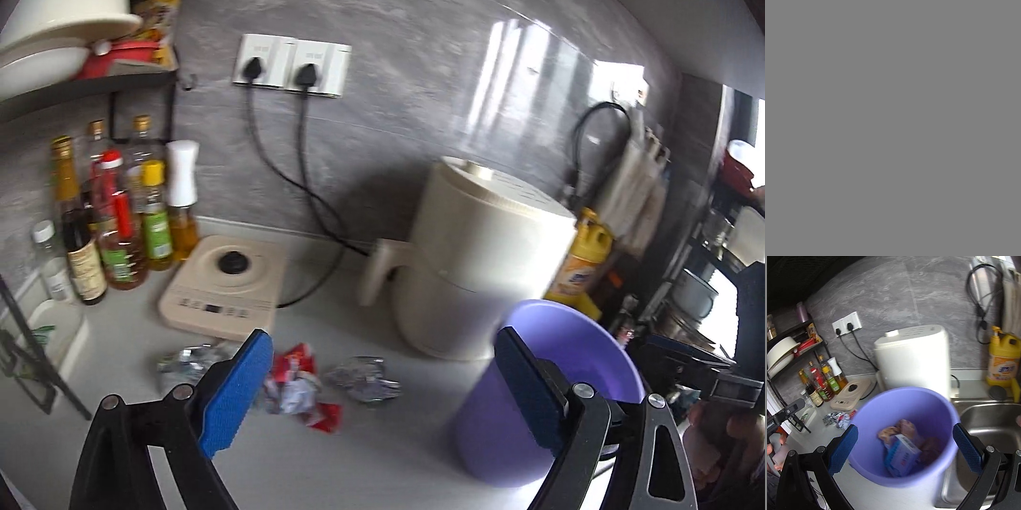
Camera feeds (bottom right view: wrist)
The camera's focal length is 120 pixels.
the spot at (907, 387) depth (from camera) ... 25.4 cm
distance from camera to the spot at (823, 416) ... 53.5 cm
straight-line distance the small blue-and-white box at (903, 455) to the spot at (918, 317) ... 44.5 cm
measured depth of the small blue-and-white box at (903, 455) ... 21.4 cm
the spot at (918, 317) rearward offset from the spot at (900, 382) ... 9.1 cm
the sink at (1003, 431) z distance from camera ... 32.0 cm
